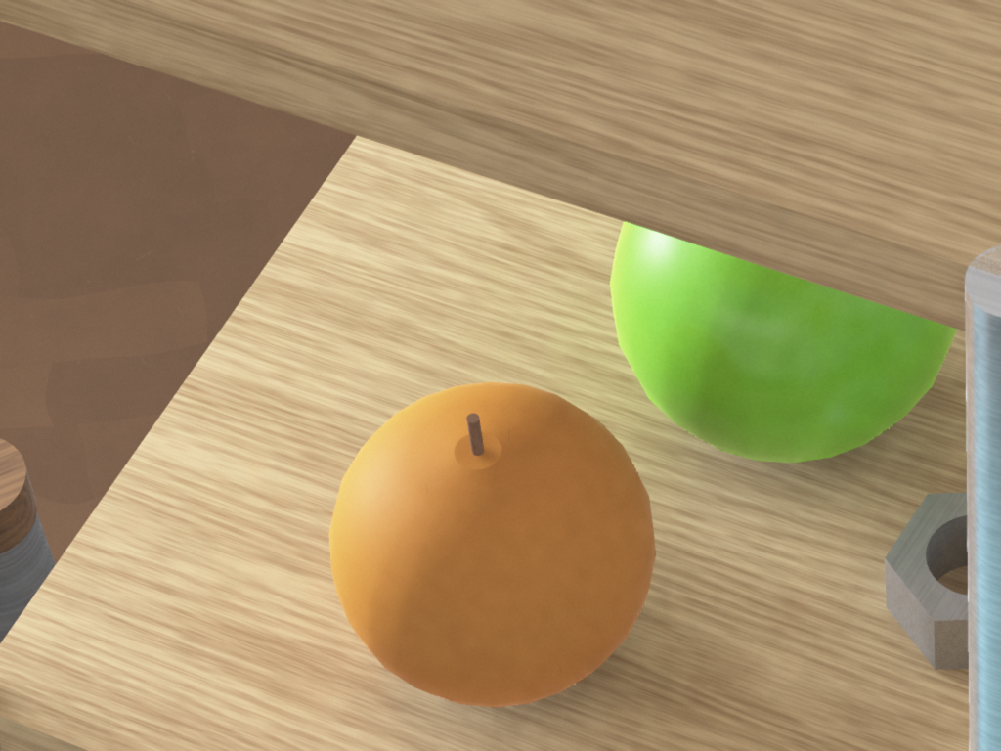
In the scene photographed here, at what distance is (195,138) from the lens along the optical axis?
2914 millimetres

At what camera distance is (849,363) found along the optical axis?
827 millimetres

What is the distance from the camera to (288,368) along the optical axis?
901 mm

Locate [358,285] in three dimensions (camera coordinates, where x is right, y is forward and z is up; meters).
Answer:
(-0.032, 0.914, 0.020)

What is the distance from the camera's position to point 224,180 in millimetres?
2885

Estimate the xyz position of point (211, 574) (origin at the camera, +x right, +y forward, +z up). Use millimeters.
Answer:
(-61, 867, -42)

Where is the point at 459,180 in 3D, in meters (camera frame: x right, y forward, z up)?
(-0.009, 0.932, 0.044)

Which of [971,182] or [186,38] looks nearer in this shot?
[971,182]

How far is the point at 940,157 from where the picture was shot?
603 mm

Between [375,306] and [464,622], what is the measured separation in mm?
130

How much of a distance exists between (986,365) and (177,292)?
2250 millimetres

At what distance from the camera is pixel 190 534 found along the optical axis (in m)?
0.874

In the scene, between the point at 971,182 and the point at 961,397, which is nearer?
the point at 971,182

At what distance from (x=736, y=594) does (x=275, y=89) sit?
9.65 inches

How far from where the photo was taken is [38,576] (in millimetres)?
1156

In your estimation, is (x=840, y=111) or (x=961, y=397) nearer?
(x=840, y=111)

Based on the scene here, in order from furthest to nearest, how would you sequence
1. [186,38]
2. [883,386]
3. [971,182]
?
[883,386] → [186,38] → [971,182]

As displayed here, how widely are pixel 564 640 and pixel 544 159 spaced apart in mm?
203

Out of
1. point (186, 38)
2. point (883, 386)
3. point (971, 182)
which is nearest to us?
point (971, 182)

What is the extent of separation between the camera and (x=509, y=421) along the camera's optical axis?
809 mm

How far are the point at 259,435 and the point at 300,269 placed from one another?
0.048 metres

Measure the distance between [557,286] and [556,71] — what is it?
0.289 metres

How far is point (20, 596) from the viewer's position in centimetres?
115.4
